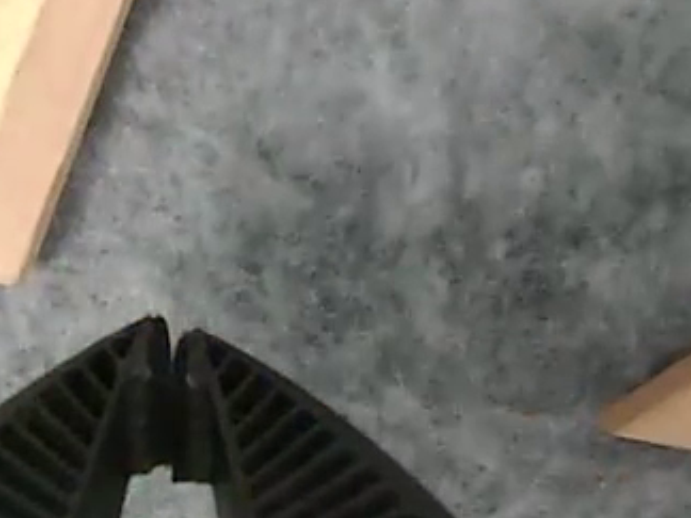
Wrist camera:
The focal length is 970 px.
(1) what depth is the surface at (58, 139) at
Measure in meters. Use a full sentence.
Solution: The distance from the camera to the surface at (58, 139) is 0.124 m.
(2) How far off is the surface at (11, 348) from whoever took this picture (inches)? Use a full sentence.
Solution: The range from the camera to the surface at (11, 348) is 5.4 in.
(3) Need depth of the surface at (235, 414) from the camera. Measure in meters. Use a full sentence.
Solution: The range from the camera to the surface at (235, 414) is 0.113 m.
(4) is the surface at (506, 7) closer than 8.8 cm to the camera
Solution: no
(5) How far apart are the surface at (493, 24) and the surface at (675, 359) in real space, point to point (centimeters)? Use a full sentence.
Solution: The distance of the surface at (493, 24) from the surface at (675, 359) is about 5.6 cm.
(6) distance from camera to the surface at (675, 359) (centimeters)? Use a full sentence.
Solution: The range from the camera to the surface at (675, 359) is 15.2 cm.
